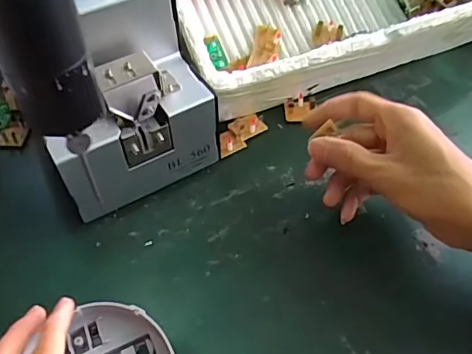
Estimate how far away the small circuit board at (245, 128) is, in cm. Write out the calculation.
Endpoints: (233, 133), (261, 119)
Actual span ~ 2.9 cm
Span in the image = sqrt((261 - 233)**2 + (133 - 119)**2) = 31 px
Focal length ~ 480 px
Depth = focal length * actual span / span in the image = 480 * 2.9 / 31 = 44.9 cm
